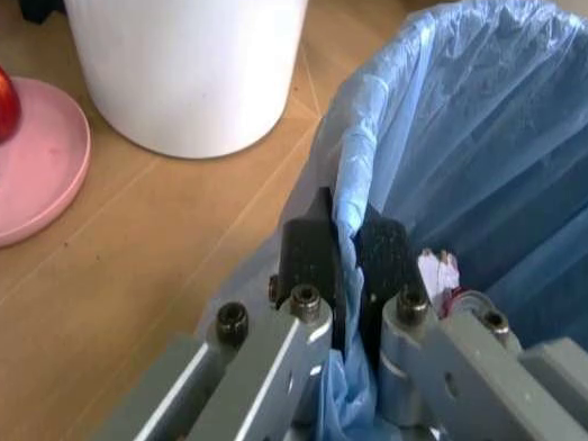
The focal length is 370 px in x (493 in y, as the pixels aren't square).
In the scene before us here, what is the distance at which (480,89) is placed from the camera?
18.3cm

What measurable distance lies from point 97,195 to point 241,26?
0.262 meters

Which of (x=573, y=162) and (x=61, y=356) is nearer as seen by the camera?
(x=573, y=162)

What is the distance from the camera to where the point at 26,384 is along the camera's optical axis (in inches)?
15.43

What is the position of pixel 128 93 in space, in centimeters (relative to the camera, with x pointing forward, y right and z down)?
(49.3, -22.1, -12.8)

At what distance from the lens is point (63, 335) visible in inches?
16.53

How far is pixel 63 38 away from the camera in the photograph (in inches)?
24.40

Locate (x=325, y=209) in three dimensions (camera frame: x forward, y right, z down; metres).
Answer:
(0.117, 0.011, -0.003)

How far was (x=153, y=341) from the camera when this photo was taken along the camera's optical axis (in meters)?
0.436

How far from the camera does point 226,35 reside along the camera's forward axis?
44.1 centimetres

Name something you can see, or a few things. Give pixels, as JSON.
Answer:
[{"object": "folded bag", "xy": [490, 163]}]

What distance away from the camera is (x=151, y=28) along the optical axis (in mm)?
426

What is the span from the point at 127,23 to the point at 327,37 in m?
0.473

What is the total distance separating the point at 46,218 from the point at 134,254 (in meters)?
0.105

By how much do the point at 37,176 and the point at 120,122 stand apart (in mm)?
117

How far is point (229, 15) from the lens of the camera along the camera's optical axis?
42.5 centimetres

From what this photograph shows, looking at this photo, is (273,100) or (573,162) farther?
(273,100)
